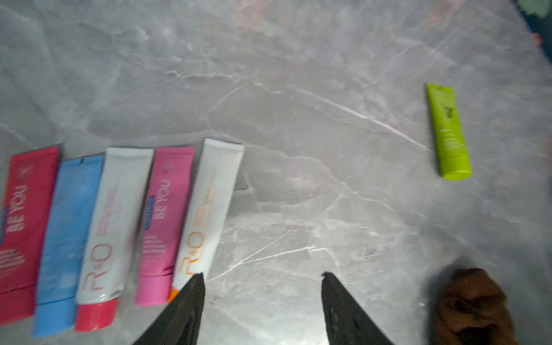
1. Compare the depth of the blue tube at column 79, row 174 and the red cap at column 95, row 315; which is closer to the camera? Return JSON.
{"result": "red cap"}
2. Which one is closer to the lens, the brown cloth or the green toothpaste tube at column 453, row 157, in this image? Return JSON.
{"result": "brown cloth"}
3. What is the true length of the green toothpaste tube at column 453, row 157, not its size in pixels in inches? Return JSON.
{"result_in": 5.8}
4. How far does the pink tube at column 171, row 170 lie from the point of view of this shot in inches? Return JSON.
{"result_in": 8.2}
